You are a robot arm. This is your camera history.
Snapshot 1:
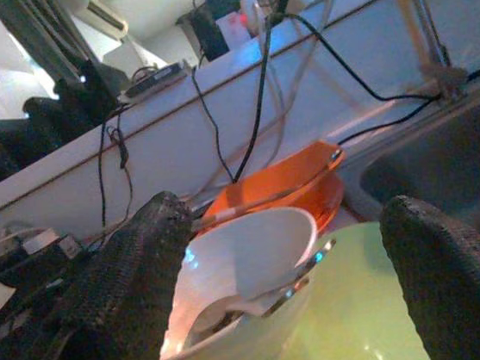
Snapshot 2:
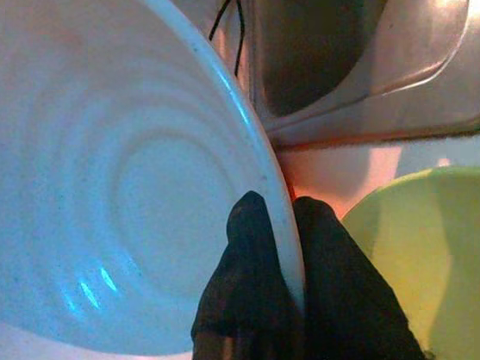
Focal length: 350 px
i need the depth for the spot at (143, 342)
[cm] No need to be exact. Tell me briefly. 15 centimetres or so.
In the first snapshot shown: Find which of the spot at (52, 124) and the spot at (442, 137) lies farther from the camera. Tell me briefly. Looks like the spot at (52, 124).
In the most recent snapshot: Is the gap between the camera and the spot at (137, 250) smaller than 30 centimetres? Yes.
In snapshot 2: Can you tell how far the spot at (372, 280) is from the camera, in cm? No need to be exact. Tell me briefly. It's 6 centimetres away.
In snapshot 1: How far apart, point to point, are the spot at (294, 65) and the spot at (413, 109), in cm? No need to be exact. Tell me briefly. Just about 21 centimetres.
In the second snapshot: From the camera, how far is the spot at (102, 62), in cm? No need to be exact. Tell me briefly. It's roughly 11 centimetres from the lens.
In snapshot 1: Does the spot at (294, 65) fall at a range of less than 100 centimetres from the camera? Yes.
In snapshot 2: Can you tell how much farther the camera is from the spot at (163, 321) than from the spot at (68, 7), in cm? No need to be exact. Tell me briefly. 5 centimetres.
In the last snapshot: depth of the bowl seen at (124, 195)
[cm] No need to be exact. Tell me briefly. 15 centimetres or so.
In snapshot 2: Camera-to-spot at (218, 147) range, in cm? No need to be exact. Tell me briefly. I'd estimate 11 centimetres.
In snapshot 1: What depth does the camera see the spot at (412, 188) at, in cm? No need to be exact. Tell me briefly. That's 51 centimetres.
